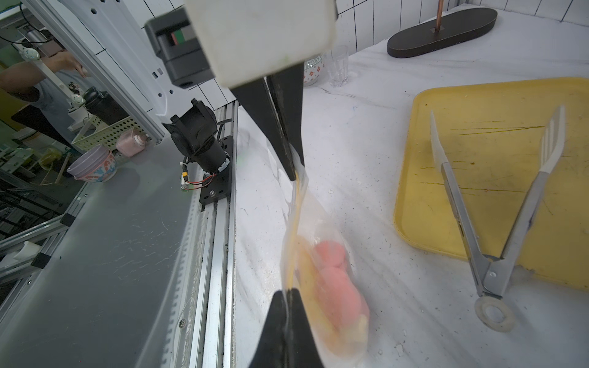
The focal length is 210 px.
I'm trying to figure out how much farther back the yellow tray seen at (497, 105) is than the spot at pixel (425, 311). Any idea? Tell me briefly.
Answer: 11.6 cm more distance.
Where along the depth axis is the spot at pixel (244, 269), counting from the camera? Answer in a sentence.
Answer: Its depth is about 31.2 cm.
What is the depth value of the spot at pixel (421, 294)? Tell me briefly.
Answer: Roughly 22.0 cm.
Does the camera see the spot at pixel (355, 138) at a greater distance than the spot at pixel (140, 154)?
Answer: No.
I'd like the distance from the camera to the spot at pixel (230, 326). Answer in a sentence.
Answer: The depth is 26.9 cm.
